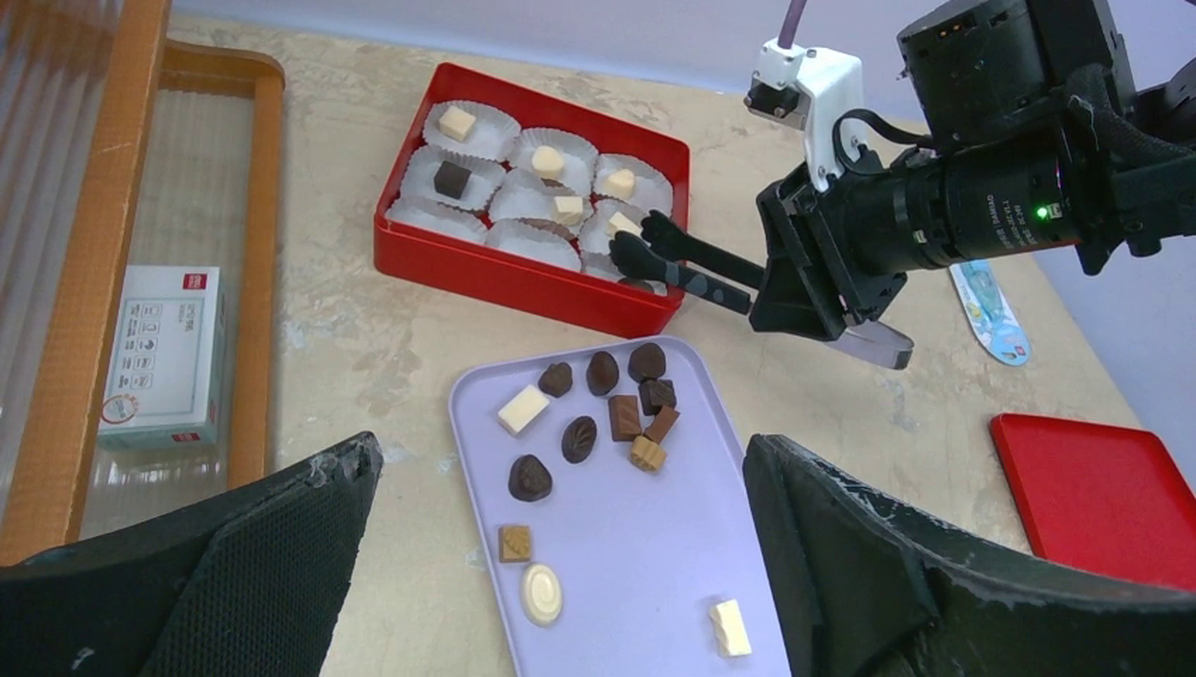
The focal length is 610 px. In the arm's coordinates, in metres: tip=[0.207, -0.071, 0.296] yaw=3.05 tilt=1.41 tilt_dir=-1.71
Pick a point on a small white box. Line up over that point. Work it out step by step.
Small white box: at (160, 412)
Spot straight below the gripper: (460, 622)
Gap right in the picture ≈ -0.183 m
Gap up in the picture ≈ 0.092 m
Picture right, in the arm's axes = (cos(yaw), sin(yaw)) = (cos(3.05), sin(3.05)) = (-0.996, 0.091)
Picture up, in the arm's axes = (-sin(yaw), cos(yaw)) = (-0.091, -0.996)
Move = gap right · picture right + gap up · picture up = -0.183 · (-0.996, 0.091) + 0.092 · (-0.091, -0.996) = (0.174, -0.108) m
Goal = tip + move = (0.207, -0.071) + (0.174, -0.108) = (0.381, -0.179) m
Distance to move = √(0.174² + (-0.108)²) = 0.205 m
Lined up before the move (within 0.02 m)? 0.205 ≥ 0.02, so no
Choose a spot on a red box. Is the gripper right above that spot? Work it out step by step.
Red box: at (459, 267)
Spot straight below the gripper: (460, 622)
Gap right in the picture ≈ -0.036 m
Gap up in the picture ≈ 0.245 m
Picture right, in the arm's axes = (cos(yaw), sin(yaw)) = (cos(3.05), sin(3.05)) = (-0.996, 0.091)
Picture up, in the arm's axes = (-sin(yaw), cos(yaw)) = (-0.091, -0.996)
Move = gap right · picture right + gap up · picture up = -0.036 · (-0.996, 0.091) + 0.245 · (-0.091, -0.996) = (0.014, -0.247) m
Goal = tip + move = (0.207, -0.071) + (0.014, -0.247) = (0.221, -0.318) m
Distance to move = √(0.014² + (-0.247)²) = 0.247 m
Lined up (within 0.02 m)? 0.247 ≥ 0.02, so no
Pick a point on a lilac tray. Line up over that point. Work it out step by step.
Lilac tray: at (645, 542)
Spot straight below the gripper: (460, 622)
Gap right in the picture ≈ 0.125 m
Gap up in the picture ≈ 0.058 m
Picture right, in the arm's axes = (cos(yaw), sin(yaw)) = (cos(3.05), sin(3.05)) = (-0.996, 0.091)
Picture up, in the arm's axes = (-sin(yaw), cos(yaw)) = (-0.091, -0.996)
Move = gap right · picture right + gap up · picture up = 0.125 · (-0.996, 0.091) + 0.058 · (-0.091, -0.996) = (-0.130, -0.046) m
Goal = tip + move = (0.207, -0.071) + (-0.130, -0.046) = (0.077, -0.117) m
Distance to move = √((-0.130)² + (-0.046)²) = 0.138 m
Lined up before the move (within 0.02 m)? 0.138 ≥ 0.02, so no
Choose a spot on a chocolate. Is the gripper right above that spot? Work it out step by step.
Chocolate: at (529, 483)
Spot straight below the gripper: (460, 622)
Gap right in the picture ≈ 0.035 m
Gap up in the picture ≈ 0.088 m
Picture right, in the arm's axes = (cos(yaw), sin(yaw)) = (cos(3.05), sin(3.05)) = (-0.996, 0.091)
Picture up, in the arm's axes = (-sin(yaw), cos(yaw)) = (-0.091, -0.996)
Move = gap right · picture right + gap up · picture up = 0.035 · (-0.996, 0.091) + 0.088 · (-0.091, -0.996) = (-0.043, -0.084) m
Goal = tip + move = (0.207, -0.071) + (-0.043, -0.084) = (0.164, -0.155) m
Distance to move = √((-0.043)² + (-0.084)²) = 0.094 m
Lined up (within 0.02 m)? 0.094 ≥ 0.02, so no
